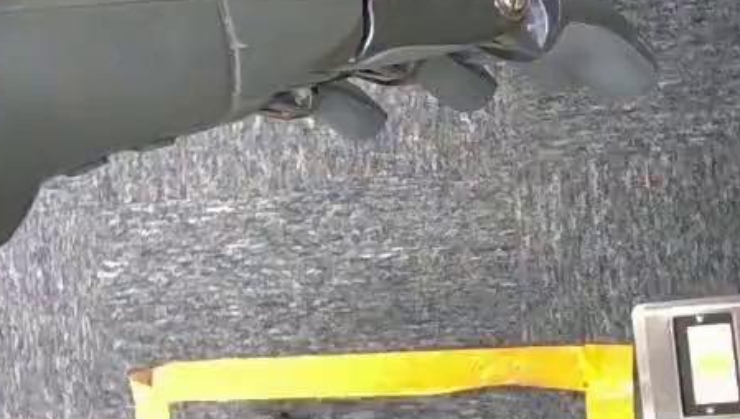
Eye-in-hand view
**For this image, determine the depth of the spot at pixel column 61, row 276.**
~86.8 centimetres

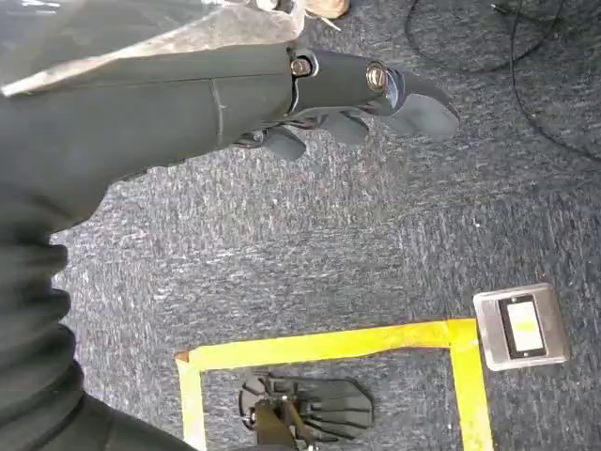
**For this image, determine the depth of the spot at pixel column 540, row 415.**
~56.4 centimetres

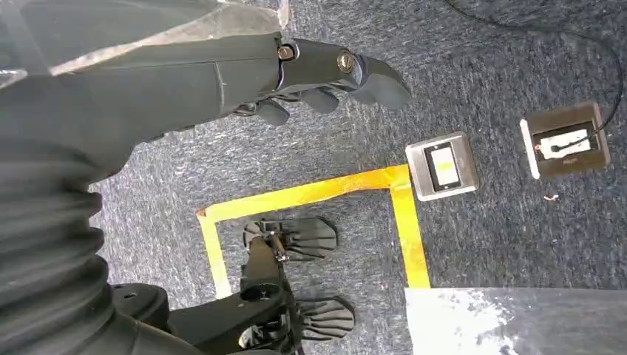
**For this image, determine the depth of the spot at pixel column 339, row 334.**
~73.6 centimetres

